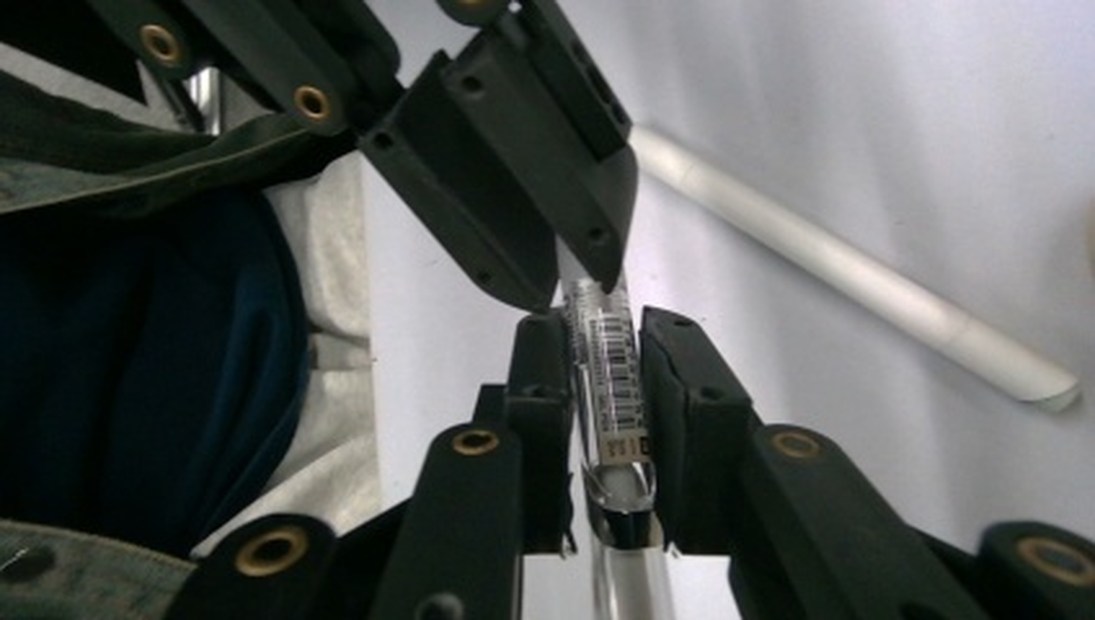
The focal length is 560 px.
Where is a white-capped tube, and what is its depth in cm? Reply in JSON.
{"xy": [900, 300], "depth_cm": 15.5}
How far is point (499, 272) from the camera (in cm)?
9.2
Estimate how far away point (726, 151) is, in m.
0.19
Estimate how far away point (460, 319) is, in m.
0.21
